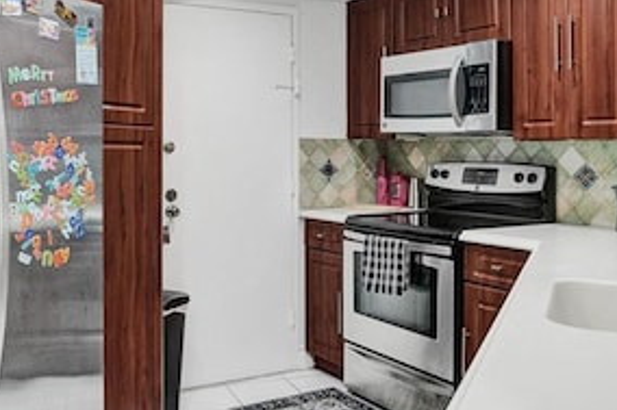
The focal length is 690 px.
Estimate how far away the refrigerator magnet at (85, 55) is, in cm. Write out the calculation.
Opposite edges: (86, 26), (88, 85)
True size ≈ 19.7 cm
Size in pixels = sqrt((88 - 86)^2 + (85 - 26)^2) = 59 px
Distance from the camera = focal length * true size / size in pixels = 690 * 19.7 / 59 = 230.4 cm
